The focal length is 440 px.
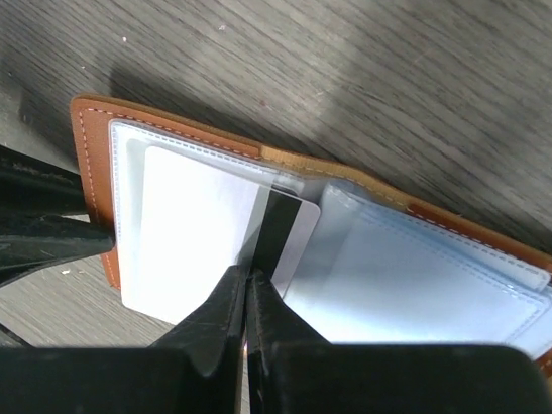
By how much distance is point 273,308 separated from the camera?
4.01 inches

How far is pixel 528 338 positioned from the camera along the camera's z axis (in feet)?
0.384

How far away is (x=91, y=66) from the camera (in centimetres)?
13.6

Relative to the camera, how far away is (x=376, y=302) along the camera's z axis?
0.132 m

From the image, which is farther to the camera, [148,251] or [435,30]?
[148,251]

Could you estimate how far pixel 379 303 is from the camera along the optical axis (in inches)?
5.18

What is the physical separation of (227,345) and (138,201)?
76 millimetres

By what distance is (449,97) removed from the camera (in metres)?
0.104

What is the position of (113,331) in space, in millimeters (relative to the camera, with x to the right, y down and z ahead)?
(-89, 68, 232)

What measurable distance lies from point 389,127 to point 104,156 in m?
0.085

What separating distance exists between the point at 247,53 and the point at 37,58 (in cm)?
7.7

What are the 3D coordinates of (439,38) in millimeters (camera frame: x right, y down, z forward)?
(36, -37, 98)

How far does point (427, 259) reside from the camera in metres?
0.117

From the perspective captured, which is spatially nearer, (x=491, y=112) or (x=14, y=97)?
(x=491, y=112)

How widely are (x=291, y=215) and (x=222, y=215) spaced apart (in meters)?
0.022

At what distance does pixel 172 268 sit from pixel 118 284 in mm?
43

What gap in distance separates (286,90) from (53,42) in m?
0.079

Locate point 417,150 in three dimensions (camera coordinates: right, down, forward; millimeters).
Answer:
(36, -14, 114)

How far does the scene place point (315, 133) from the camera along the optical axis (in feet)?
0.399

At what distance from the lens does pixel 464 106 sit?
0.341 ft

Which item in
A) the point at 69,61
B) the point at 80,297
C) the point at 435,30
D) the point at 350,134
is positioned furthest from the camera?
the point at 80,297

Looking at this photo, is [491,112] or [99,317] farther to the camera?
[99,317]

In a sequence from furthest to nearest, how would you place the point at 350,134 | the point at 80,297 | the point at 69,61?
the point at 80,297 > the point at 69,61 > the point at 350,134
